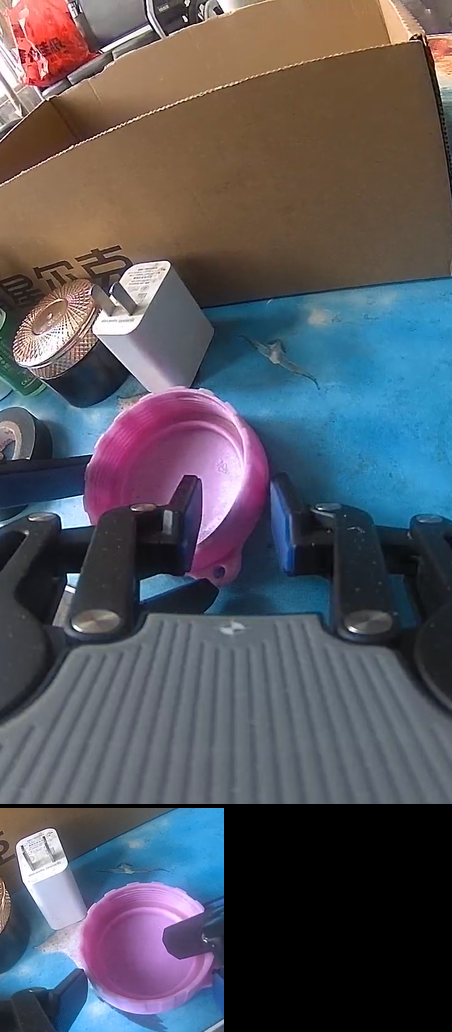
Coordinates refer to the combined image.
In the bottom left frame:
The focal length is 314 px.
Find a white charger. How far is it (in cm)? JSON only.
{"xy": [49, 878], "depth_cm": 16.5}
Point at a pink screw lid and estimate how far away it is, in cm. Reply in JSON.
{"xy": [143, 947], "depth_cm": 16.5}
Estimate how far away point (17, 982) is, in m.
0.179
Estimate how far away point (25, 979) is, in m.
0.180
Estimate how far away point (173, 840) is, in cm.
24.1
